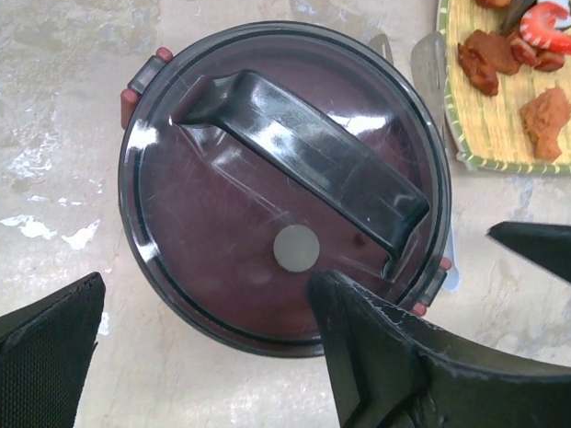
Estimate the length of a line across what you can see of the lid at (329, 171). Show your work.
Physical size ~ 13.6 cm
Edge pixels: (130, 243), (437, 133)
Size in pixels = sqrt((437 - 130)**2 + (243 - 133)**2) = 326 px
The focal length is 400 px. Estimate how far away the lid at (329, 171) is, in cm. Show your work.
Depth = focal length * physical size / size in pixels = 400 * 13.6 / 326 = 16.7 cm
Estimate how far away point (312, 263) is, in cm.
15.5
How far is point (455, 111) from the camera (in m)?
0.38
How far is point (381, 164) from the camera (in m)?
0.13
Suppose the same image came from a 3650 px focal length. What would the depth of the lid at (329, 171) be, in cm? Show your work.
Depth = focal length * physical size / size in pixels = 3650 * 13.6 / 326 = 152.3 cm
